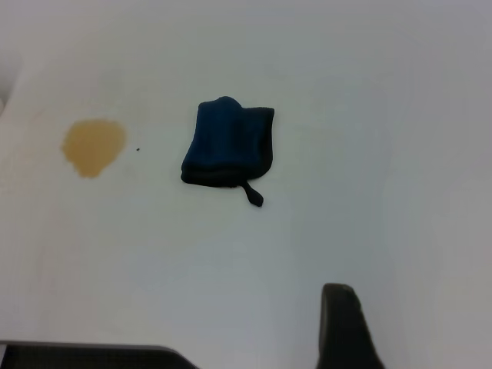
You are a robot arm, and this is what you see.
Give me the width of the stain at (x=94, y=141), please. 78mm
